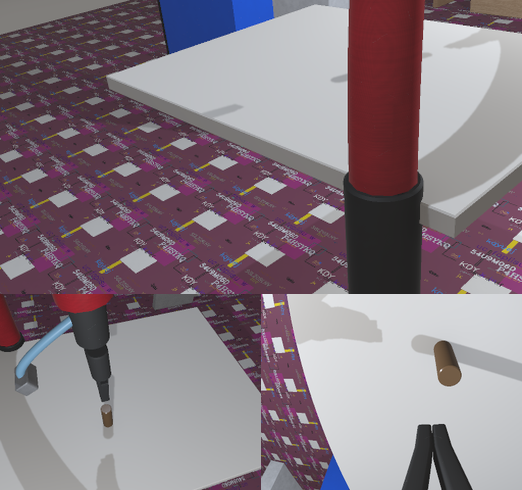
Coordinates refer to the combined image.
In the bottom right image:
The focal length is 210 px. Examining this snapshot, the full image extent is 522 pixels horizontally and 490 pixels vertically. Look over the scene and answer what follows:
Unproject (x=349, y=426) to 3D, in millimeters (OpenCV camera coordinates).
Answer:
(-81, 68, 398)

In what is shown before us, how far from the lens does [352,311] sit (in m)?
0.272

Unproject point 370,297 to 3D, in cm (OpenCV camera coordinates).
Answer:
(-3.0, -12.3, 25.9)

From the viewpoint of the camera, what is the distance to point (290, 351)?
3.875 feet

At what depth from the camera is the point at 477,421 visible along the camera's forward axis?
0.358m

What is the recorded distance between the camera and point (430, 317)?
26.5cm

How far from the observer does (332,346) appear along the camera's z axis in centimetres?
30.6

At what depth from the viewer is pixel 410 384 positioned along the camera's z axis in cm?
32.8

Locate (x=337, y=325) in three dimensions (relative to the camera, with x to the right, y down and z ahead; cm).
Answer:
(-8.0, -9.4, 28.6)

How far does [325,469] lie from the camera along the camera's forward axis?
1.860 meters

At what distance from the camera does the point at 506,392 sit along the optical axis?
0.316m

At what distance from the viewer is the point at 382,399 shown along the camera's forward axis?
1.153 ft
